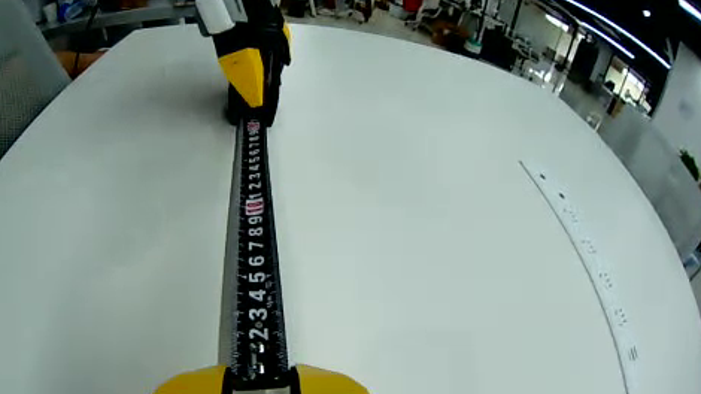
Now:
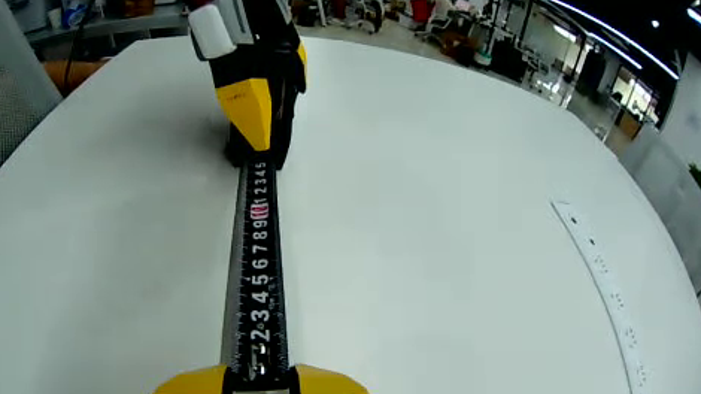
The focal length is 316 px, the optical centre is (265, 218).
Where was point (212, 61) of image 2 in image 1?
[215, 36]
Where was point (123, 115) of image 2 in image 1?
[130, 93]
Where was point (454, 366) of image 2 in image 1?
[426, 283]
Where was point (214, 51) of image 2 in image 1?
[217, 27]
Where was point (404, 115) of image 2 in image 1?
[383, 90]
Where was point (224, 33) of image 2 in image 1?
[225, 13]
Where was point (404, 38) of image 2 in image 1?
[395, 27]
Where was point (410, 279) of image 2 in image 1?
[384, 213]
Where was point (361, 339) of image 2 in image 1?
[342, 256]
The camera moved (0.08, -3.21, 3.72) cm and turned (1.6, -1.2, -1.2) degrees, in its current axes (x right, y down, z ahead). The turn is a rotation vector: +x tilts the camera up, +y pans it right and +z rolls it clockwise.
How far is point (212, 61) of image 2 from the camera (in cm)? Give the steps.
Match in image 1: (215, 36)
Lens distortion: too large to triangulate
Depth by eye ≈ 17.0 cm
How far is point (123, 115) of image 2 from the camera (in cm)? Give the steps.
Match in image 1: (130, 93)
Lens distortion: too large to triangulate
Depth by eye ≈ 29.5 cm
